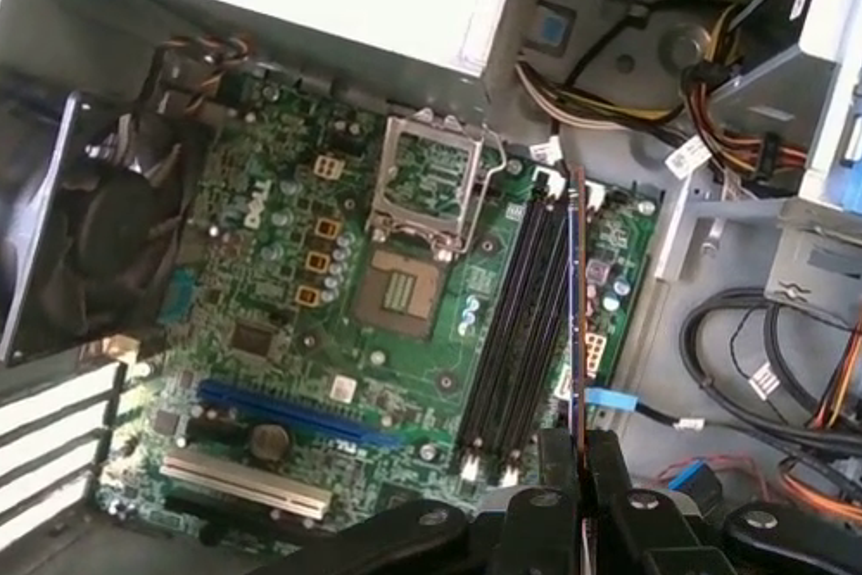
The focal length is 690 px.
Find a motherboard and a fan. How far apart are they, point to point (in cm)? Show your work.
Motherboard: pixel (363, 361), depth ≈ 35.9 cm
Fan: pixel (87, 190), depth ≈ 23.3 cm
Gap across the image ≈ 10.4 cm
Depth gap = 35.9 - 23.3 = 12.6 cm
Straight-line distance = √(gap across the image² + depth gap²) = √(10.4² + 12.6²) = 16.3 cm
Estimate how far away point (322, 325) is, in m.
0.358
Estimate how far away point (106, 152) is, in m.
0.236
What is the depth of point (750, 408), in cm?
36.9
